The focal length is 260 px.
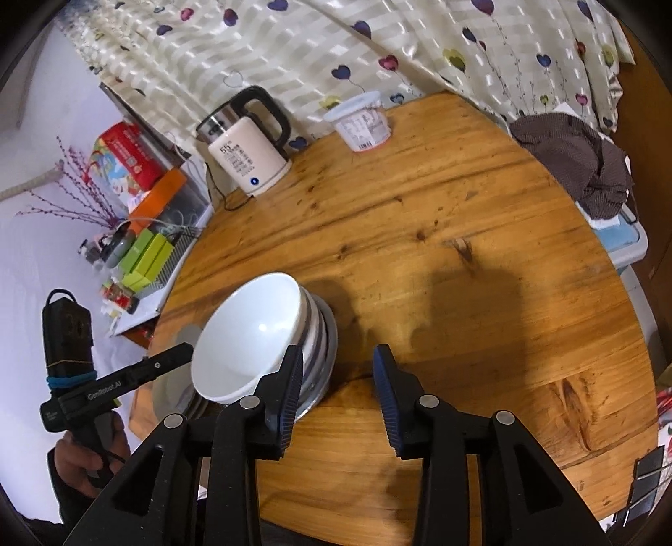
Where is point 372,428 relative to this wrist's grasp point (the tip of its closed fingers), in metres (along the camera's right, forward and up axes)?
(0.026, 0.036, -0.067)

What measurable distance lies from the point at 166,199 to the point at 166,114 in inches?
11.51

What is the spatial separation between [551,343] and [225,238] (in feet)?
1.912

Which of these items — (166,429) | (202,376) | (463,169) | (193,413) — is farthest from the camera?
(463,169)

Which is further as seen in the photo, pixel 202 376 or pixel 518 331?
pixel 202 376

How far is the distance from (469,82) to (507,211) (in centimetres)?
54.5

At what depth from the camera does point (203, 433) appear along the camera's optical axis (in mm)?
63

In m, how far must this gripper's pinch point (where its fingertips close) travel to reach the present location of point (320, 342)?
0.040

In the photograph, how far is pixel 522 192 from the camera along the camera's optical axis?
0.202 m

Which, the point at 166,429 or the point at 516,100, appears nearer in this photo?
the point at 166,429

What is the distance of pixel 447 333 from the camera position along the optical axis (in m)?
0.178

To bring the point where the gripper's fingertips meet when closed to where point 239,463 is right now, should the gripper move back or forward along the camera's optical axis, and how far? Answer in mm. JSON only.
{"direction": "back", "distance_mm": 79}

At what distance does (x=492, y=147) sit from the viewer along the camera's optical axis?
0.263m

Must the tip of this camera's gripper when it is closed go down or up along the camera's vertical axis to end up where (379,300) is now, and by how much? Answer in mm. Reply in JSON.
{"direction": "up", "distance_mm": 23}

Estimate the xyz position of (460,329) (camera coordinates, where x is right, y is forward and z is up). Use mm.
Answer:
(93, 173, -33)

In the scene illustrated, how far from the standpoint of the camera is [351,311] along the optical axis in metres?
0.239

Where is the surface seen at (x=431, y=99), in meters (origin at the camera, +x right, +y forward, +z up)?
(0.225, 0.459, 0.433)

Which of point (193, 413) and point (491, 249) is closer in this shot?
point (491, 249)

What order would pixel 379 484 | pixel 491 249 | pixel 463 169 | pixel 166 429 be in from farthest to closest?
1. pixel 463 169
2. pixel 491 249
3. pixel 379 484
4. pixel 166 429

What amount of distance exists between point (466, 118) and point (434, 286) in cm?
34.8

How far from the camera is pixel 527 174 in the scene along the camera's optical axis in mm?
209

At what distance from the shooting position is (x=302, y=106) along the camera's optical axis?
55.5 centimetres

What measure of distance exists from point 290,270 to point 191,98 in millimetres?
663

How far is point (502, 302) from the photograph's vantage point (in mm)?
165

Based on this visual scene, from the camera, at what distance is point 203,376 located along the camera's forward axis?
0.167 metres

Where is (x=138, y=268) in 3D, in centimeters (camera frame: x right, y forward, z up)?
(-58.2, 60.0, 4.9)

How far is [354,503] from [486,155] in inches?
15.33
